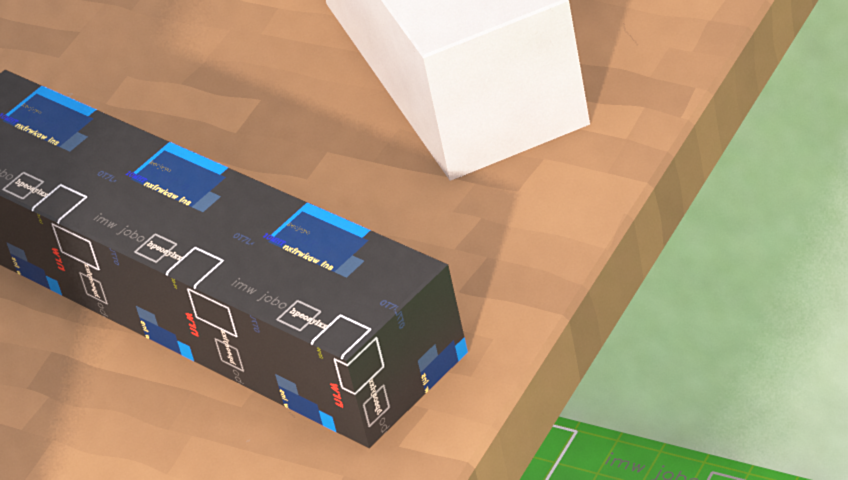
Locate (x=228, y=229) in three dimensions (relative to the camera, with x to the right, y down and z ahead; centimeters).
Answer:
(-5.9, -0.3, 87.1)

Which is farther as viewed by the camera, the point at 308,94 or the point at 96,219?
the point at 308,94

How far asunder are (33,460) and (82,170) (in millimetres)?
97

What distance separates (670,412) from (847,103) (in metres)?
0.368

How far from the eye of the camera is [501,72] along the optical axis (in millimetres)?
910

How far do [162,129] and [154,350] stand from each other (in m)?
0.109

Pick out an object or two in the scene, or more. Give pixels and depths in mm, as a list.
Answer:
- box [221, 265]: 859 mm

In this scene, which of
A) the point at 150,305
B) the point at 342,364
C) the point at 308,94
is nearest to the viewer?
the point at 342,364

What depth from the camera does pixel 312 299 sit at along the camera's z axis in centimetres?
84.1

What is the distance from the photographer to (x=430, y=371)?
0.855 metres

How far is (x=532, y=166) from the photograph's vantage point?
3.043ft

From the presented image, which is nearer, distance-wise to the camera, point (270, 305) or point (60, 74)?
point (270, 305)

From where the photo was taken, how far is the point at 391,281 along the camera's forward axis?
2.759 ft

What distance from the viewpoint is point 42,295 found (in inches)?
36.28

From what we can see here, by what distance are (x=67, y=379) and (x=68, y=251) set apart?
40mm

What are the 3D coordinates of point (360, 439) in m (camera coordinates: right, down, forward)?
(-0.019, 0.058, 0.844)

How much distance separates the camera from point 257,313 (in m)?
0.841

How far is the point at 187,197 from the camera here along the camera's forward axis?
2.905 ft
